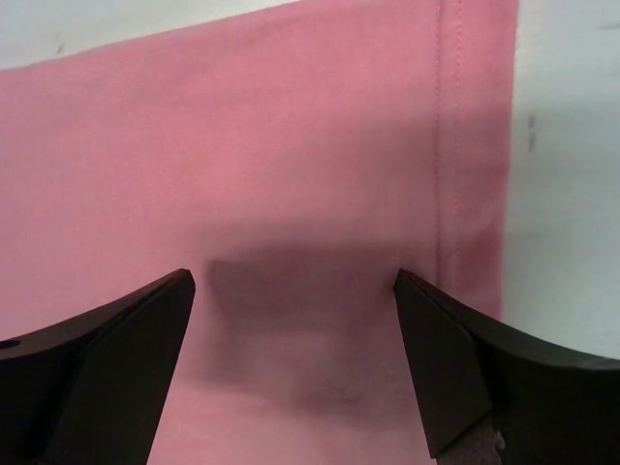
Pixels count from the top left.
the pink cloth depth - 14.3 cm
